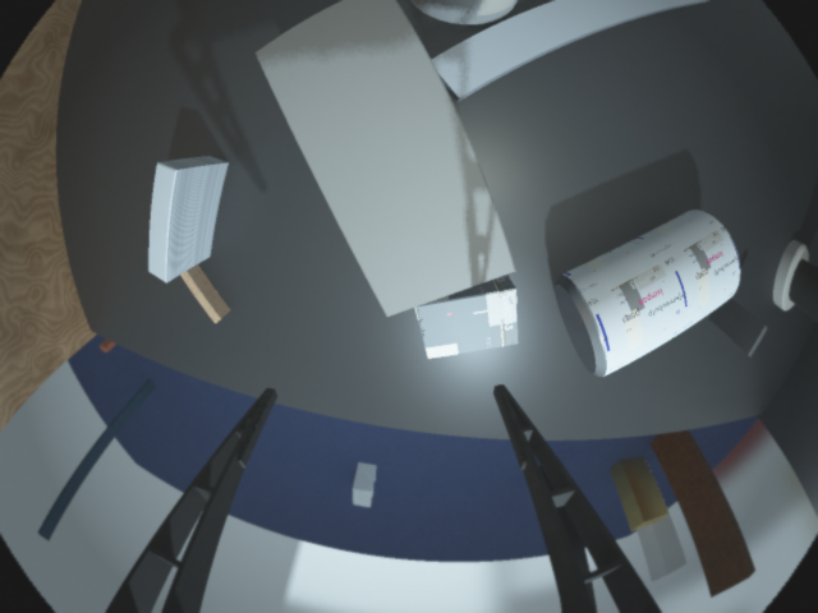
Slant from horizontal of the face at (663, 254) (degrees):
64°
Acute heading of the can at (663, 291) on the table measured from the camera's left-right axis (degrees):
29°
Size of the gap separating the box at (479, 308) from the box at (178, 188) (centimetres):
15.1 cm
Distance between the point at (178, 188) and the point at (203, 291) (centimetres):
9.2 cm
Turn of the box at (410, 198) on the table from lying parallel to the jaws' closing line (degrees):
67°
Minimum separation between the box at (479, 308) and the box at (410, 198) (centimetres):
1.4 cm
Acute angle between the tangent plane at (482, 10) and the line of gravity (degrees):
0°
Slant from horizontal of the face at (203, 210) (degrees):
90°
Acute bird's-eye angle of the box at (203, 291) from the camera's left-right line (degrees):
60°
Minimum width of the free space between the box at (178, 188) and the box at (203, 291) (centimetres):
0.9 cm
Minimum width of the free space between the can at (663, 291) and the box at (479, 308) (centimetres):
2.6 cm
